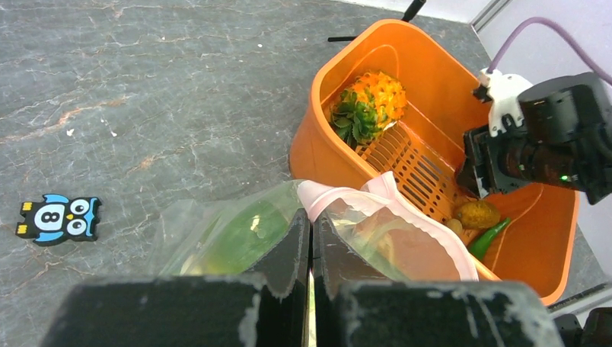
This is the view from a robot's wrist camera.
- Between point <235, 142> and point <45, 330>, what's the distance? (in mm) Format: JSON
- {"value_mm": 299}
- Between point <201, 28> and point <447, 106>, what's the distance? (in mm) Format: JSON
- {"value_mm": 431}
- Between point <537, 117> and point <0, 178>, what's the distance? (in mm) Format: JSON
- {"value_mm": 583}
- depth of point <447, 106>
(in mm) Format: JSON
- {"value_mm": 533}
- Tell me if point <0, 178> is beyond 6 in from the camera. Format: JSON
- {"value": true}
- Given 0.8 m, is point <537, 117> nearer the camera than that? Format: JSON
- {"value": true}
